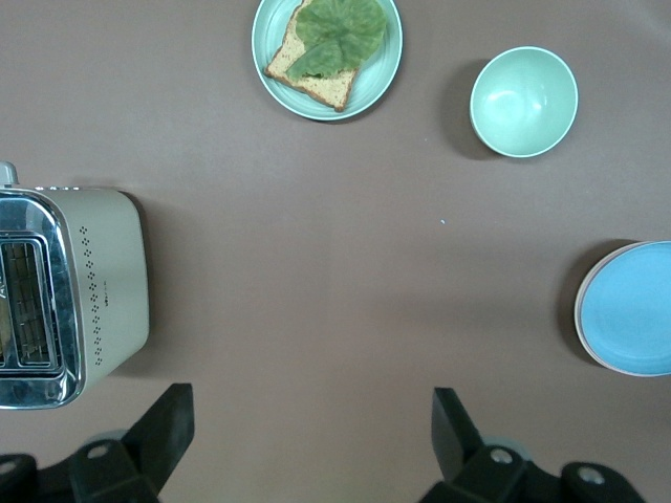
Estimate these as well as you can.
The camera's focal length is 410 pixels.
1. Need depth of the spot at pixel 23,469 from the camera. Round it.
4 inches
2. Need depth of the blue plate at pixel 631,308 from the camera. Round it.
23 inches
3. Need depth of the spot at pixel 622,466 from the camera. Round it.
25 inches
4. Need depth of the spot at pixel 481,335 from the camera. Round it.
24 inches
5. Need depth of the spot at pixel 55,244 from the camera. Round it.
17 inches
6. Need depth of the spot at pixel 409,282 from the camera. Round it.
24 inches
